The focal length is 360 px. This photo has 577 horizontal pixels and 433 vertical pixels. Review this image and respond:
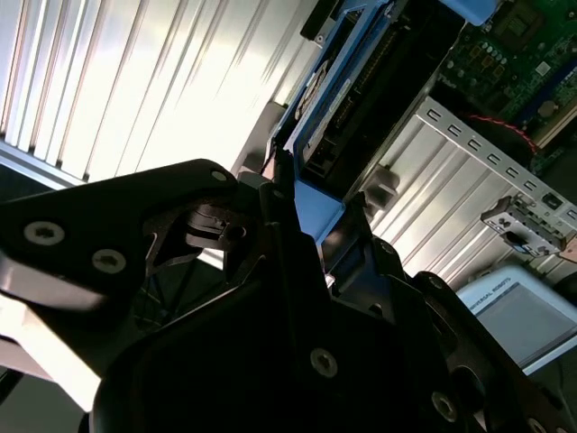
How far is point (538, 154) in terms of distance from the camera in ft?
1.459

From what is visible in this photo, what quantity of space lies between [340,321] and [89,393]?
5.2 centimetres

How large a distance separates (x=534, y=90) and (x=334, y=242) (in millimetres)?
412

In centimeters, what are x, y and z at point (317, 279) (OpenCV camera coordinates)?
(0.7, 1.6, 8.6)

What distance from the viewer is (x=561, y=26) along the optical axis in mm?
380

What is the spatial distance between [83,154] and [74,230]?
0.495 meters

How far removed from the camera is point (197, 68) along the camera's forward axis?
0.433 m

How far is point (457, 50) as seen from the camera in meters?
0.394

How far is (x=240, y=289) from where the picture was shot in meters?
0.084

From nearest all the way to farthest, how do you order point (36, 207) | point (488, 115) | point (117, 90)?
point (36, 207) < point (488, 115) < point (117, 90)

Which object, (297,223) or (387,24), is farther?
(387,24)

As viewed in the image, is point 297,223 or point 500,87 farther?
point 500,87

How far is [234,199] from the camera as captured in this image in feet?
0.358

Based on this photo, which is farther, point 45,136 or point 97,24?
point 45,136

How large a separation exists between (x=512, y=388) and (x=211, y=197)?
0.305 ft

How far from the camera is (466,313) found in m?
0.114

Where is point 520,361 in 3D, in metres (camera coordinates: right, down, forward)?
(0.406, 0.255, 0.613)

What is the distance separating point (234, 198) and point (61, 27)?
0.452 m

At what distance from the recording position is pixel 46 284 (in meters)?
0.061

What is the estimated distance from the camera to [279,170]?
0.136 m

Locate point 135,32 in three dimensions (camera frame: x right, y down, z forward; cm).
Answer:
(-17.8, -21.5, 41.6)

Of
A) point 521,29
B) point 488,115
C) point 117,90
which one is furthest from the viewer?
point 117,90

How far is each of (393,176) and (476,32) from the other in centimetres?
18.7
